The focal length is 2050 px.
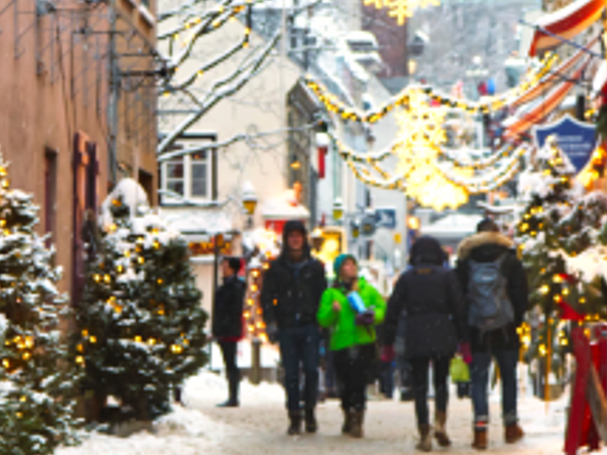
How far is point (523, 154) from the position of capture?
42.9 metres

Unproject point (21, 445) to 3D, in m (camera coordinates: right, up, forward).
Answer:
(-1.33, -1.02, 9.83)

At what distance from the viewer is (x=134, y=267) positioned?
1860cm

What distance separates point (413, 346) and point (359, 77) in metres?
61.9

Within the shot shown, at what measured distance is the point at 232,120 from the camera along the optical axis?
5812 cm

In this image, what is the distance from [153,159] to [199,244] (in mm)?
17895

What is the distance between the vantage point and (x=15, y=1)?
1674 centimetres

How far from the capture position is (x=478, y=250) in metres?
17.9

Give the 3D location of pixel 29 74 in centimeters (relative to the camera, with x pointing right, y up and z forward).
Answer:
(-240, 134, 1809)

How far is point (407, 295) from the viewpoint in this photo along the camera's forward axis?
17304mm

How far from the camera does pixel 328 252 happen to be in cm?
4999

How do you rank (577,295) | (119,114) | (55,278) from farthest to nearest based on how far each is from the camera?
(119,114) > (577,295) > (55,278)

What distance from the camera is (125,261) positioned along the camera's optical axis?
1849 centimetres

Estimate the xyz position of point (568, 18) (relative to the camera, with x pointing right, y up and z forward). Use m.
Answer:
(2.80, 2.21, 21.46)

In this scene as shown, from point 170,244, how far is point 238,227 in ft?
112

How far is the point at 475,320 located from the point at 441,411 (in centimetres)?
93

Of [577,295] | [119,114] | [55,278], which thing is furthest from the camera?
[119,114]

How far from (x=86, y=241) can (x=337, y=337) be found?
339cm

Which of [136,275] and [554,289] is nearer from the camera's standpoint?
[136,275]

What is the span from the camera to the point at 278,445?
18.1m

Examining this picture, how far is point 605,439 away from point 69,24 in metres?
7.50

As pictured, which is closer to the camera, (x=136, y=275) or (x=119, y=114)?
(x=136, y=275)
